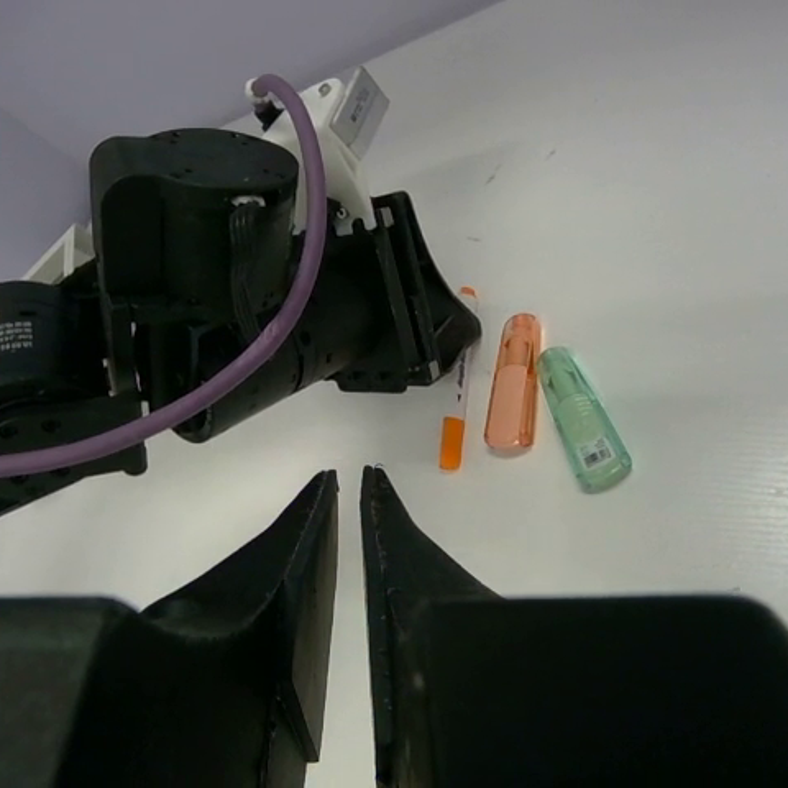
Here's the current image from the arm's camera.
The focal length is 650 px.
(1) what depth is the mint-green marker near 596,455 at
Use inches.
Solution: From the viewpoint of this photo, the mint-green marker near 596,455 is 12.5 in away.
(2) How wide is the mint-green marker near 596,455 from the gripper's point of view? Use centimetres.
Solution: Edge to edge, the mint-green marker near 596,455 spans 2.4 cm.
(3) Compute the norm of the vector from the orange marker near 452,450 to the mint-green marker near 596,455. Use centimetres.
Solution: The real-world distance between the orange marker near 452,450 and the mint-green marker near 596,455 is approximately 9.1 cm.
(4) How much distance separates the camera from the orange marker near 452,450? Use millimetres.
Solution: The orange marker near 452,450 sits 383 mm from the camera.
